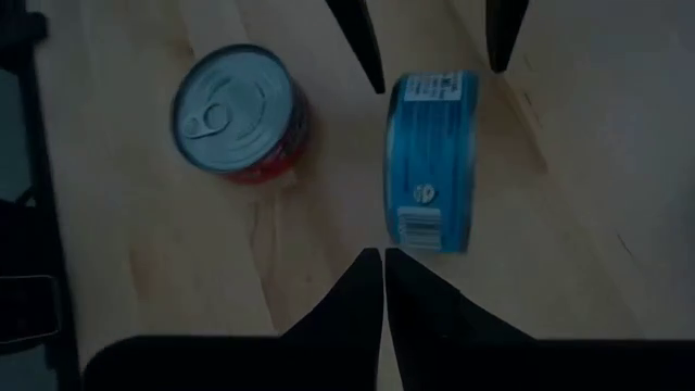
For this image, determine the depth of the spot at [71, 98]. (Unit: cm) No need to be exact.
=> Estimated at 30cm.
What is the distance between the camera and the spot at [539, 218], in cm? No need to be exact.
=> About 19cm.
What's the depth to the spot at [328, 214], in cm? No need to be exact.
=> Roughly 22cm.
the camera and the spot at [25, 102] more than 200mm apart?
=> yes
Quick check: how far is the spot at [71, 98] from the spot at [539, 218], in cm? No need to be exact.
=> 37cm
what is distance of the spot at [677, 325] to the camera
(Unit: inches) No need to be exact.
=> The depth is 7in.
